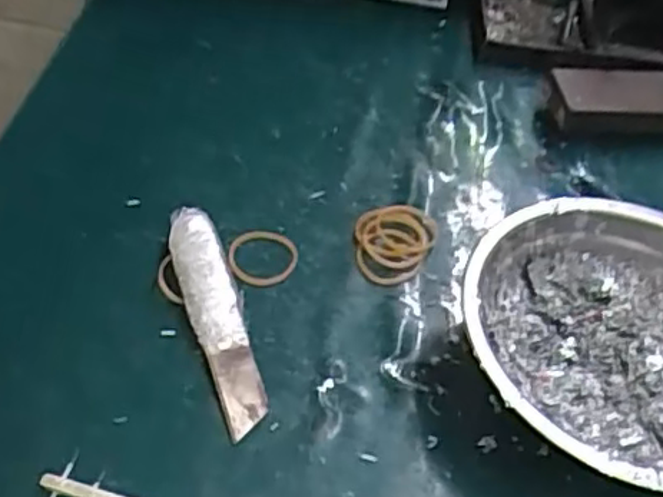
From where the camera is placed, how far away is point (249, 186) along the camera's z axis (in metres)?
0.39

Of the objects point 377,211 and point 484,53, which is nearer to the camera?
point 377,211

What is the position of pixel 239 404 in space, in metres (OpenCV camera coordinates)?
(-0.035, 0.059, 0.309)

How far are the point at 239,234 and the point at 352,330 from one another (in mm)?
69

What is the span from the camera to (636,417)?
12.36 inches

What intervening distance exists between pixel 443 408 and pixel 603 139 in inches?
7.25

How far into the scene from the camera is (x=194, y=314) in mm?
328

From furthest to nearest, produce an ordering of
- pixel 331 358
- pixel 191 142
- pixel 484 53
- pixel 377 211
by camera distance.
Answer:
pixel 484 53 → pixel 191 142 → pixel 377 211 → pixel 331 358

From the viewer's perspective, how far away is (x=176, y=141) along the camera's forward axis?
0.43 metres

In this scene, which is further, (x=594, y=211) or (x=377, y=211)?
(x=377, y=211)

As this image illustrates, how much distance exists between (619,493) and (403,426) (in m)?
0.08

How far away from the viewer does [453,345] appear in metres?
0.34

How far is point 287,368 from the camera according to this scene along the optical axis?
322 millimetres

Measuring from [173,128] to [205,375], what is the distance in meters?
0.17

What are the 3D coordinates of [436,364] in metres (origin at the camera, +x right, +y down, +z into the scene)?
(0.042, 0.047, 0.332)

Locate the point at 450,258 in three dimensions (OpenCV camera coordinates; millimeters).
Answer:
(53, 4, 368)

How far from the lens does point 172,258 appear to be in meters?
0.34

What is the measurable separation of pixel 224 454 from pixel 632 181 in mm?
253

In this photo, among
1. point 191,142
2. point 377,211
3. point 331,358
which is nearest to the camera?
point 331,358

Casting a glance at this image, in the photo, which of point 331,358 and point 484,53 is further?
point 484,53

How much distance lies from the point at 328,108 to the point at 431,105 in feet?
0.19

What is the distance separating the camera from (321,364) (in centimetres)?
32.5

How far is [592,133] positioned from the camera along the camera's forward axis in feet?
1.39
